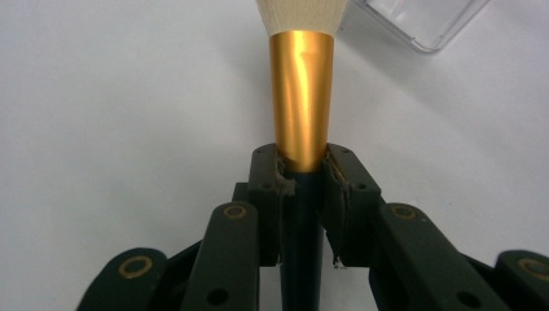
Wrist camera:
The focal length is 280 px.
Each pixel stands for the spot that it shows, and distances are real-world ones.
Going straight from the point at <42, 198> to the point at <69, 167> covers 21 mm.
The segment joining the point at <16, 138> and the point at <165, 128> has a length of 83 mm.
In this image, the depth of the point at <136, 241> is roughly 134 mm.
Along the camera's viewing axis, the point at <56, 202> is 141 mm out.
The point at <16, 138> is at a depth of 149 mm.
